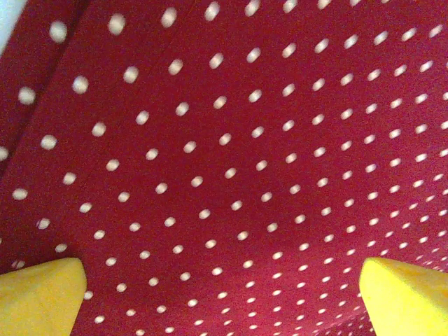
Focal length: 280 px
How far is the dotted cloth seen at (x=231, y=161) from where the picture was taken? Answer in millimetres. roughly 89 mm
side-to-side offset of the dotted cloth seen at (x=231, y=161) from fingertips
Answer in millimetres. 3 mm right
